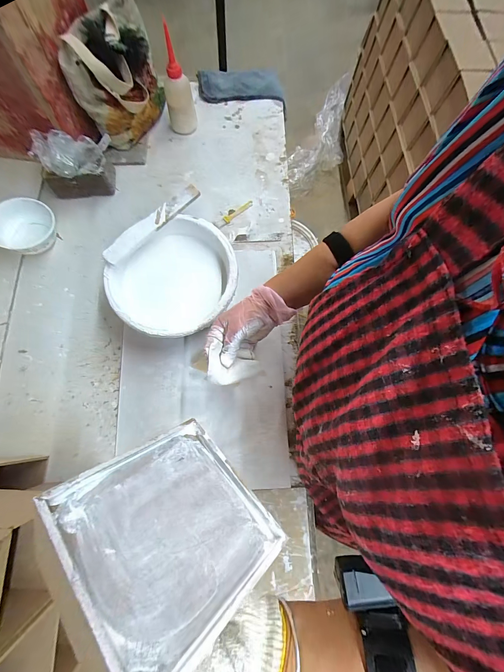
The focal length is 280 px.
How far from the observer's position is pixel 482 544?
0.389 ft

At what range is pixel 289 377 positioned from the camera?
522 millimetres

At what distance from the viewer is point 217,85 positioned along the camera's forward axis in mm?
714

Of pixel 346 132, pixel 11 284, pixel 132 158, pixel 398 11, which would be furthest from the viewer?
pixel 346 132

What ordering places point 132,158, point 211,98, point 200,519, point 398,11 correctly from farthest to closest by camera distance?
point 398,11
point 211,98
point 132,158
point 200,519

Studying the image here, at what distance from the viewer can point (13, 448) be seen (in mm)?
466

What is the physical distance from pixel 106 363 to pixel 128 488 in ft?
1.30

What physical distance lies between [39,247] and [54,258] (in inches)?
1.23

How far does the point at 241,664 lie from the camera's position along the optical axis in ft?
0.68

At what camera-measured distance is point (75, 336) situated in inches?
20.75

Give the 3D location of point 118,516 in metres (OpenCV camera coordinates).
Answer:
(-0.080, 0.108, 0.162)

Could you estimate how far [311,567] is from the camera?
0.44 meters

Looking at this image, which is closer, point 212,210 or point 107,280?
point 107,280

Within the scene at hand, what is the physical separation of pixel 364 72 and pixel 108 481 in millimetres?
1667

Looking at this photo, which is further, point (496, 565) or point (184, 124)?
point (184, 124)

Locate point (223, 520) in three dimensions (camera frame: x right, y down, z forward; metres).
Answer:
(-0.019, 0.125, 0.185)

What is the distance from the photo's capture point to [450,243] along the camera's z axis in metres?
0.15

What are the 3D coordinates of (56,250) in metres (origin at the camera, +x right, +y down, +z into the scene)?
(-0.397, -0.170, 0.565)

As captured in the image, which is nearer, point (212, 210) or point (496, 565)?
point (496, 565)

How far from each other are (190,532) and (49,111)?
71.1 cm

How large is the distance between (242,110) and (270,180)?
0.704ft

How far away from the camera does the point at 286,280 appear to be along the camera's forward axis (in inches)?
14.85

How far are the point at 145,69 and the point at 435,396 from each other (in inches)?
31.24
